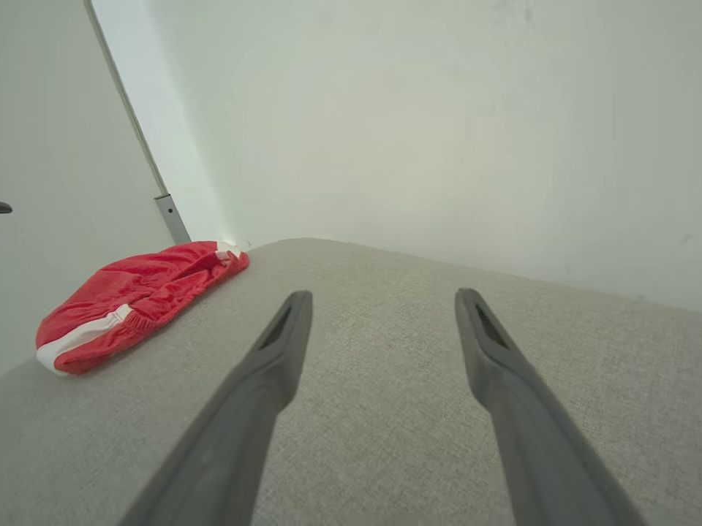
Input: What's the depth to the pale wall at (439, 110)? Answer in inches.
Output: 20.8 in
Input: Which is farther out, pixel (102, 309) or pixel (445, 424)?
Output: pixel (102, 309)
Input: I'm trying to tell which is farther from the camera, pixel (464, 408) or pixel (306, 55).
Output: pixel (306, 55)
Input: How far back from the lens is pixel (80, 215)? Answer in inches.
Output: 38.0 in
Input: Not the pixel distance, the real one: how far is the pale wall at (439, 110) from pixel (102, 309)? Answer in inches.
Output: 19.2 in
